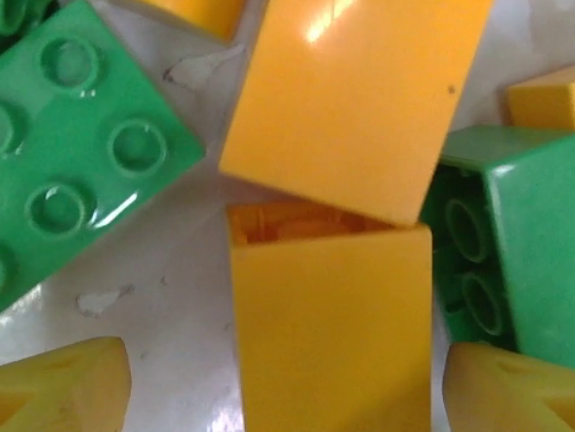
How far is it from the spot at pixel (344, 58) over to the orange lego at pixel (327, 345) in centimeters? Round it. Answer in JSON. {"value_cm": 4}
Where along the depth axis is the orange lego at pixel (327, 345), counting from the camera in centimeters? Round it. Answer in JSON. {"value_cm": 8}
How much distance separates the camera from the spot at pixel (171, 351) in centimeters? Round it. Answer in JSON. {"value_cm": 11}
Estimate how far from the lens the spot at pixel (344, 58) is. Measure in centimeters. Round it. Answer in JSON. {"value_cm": 7}
